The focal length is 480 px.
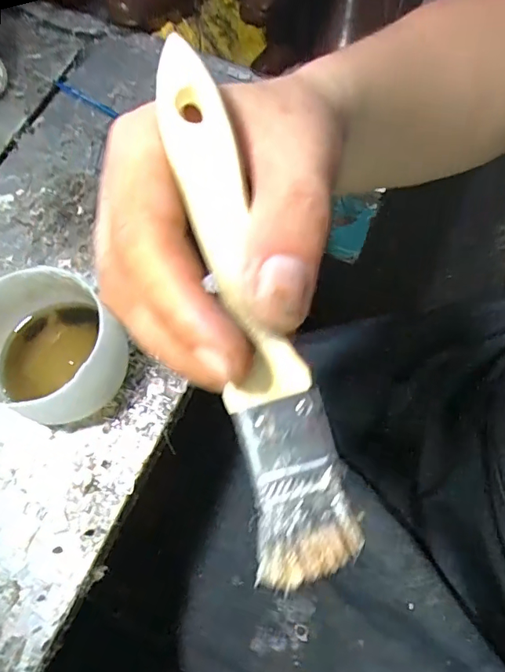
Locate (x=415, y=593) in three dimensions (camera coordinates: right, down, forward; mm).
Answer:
(125, 197, 369)

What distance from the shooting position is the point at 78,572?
0.987 ft

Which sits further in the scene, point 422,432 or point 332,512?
point 422,432

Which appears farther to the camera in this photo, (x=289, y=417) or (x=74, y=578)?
(x=74, y=578)

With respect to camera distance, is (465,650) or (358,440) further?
(358,440)

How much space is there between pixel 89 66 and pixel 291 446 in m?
0.48

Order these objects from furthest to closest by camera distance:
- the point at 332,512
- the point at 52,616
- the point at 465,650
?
the point at 465,650 → the point at 52,616 → the point at 332,512

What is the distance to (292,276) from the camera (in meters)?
0.12

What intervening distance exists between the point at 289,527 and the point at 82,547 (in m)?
0.23

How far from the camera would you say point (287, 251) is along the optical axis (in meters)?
0.12

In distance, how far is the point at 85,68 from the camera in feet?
1.53

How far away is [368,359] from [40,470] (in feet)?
0.95

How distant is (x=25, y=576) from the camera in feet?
0.99

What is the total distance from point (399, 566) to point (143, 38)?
0.53 metres

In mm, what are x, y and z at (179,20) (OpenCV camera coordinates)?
(-80, -346, 529)

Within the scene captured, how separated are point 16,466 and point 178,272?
269mm

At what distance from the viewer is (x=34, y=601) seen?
296mm

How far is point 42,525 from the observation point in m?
0.31

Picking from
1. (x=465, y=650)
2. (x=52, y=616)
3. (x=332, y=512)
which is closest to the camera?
(x=332, y=512)

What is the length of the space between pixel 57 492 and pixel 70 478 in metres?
0.01

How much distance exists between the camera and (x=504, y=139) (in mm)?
396

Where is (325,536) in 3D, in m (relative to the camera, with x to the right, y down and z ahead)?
(0.019, 0.052, 0.124)

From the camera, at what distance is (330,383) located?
0.45 meters
